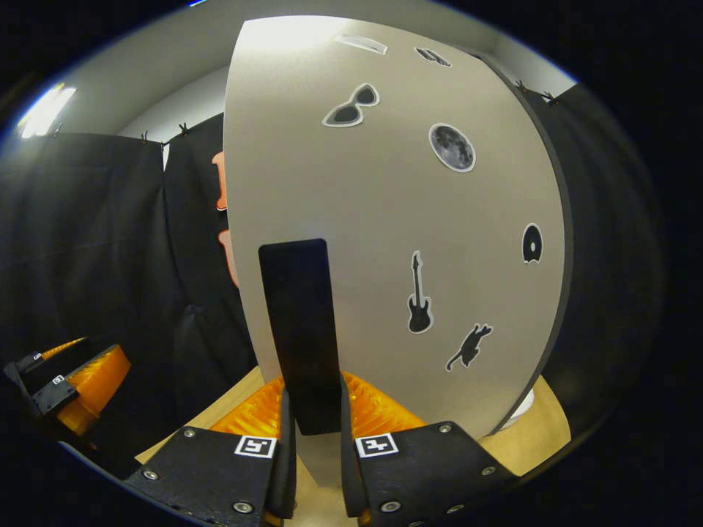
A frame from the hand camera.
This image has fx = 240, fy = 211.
* **the spot at (x=154, y=281) z distance from camera:** 659 mm
* **Euclidean distance the handle near (x=296, y=333) to the cabinet door near (x=386, y=241):** 79 mm
* **camera range to the spot at (x=225, y=339):** 772 mm
* **the cabinet door near (x=386, y=241) depth estimate:** 141 mm
